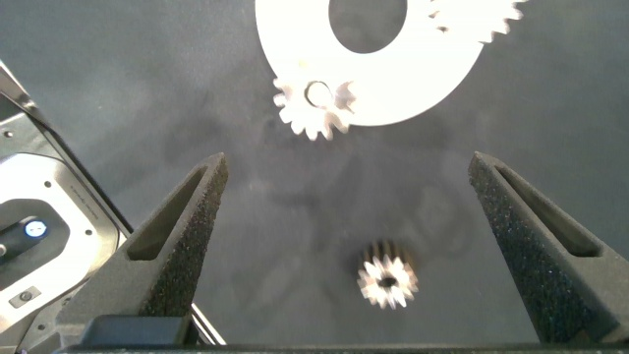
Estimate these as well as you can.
the smaller gear @ (387, 279) depth	0.24 m
nearer of the spot at (50, 220) and the spot at (342, 251)	the spot at (342, 251)
the spot at (401, 264) distance from viewpoint	0.23 m
nearest to cam (the spot at (178, 291)|the spot at (66, 153))	the spot at (178, 291)
3D distance between the smaller gear @ (387, 279) and the spot at (50, 220)	0.33 m
camera-to-spot at (73, 184) distance	0.32 m
